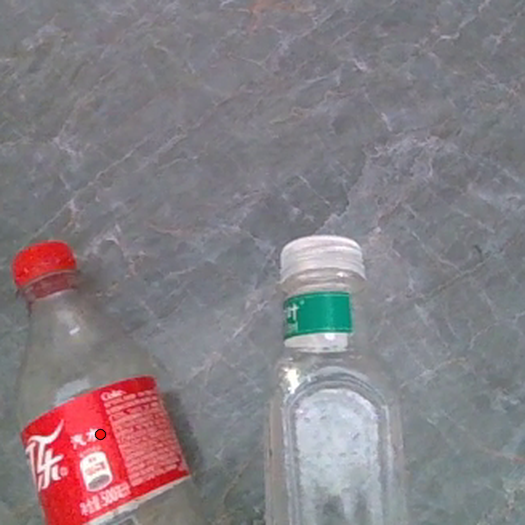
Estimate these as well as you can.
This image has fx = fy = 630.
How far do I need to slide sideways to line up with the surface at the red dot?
left 6.2 cm
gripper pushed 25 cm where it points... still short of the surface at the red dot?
no
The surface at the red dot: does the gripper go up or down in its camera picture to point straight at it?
down
